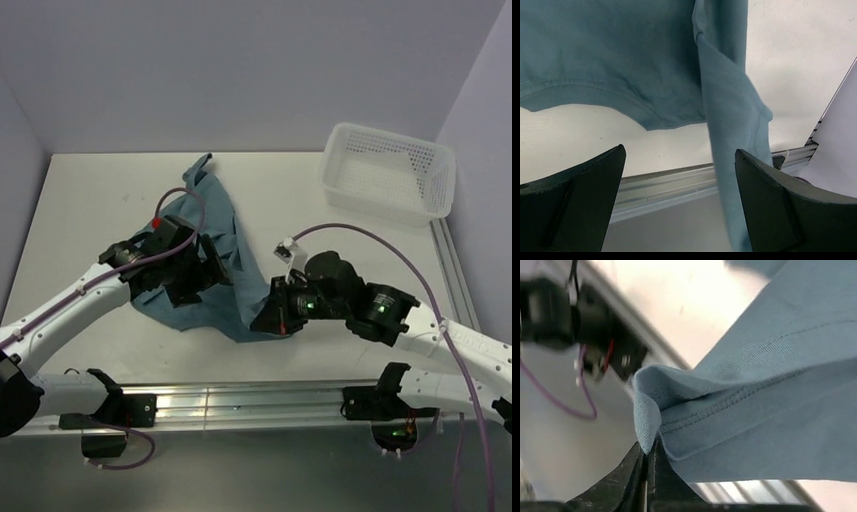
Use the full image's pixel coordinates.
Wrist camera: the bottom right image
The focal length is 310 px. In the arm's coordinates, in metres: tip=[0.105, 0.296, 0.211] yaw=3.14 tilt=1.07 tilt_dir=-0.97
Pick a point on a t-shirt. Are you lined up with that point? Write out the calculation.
T-shirt: pixel (793, 380)
Going straight down, the gripper lands at: (683, 441)
Error right in the image: about 0.016 m
Error up in the image: about 0.035 m
Image right, in the arm's axes = (cos(yaw), sin(yaw)) = (cos(3.14), sin(3.14)) = (-1.000, 0.002)
Image up, in the arm's axes = (-sin(yaw), cos(yaw)) = (-0.002, -1.000)
Move = error right * image right + error up * image up = 0.016 * (-1.000, 0.002) + 0.035 * (-0.002, -1.000) = (-0.016, -0.035) m
Goal = tip + move = (0.105, 0.296) + (-0.016, -0.035) = (0.089, 0.261) m
Distance to move = sqrt((-0.016)^2 + (-0.035)^2) = 0.038 m
Lined up (within 0.02 m)? 0.038 >= 0.02, so no
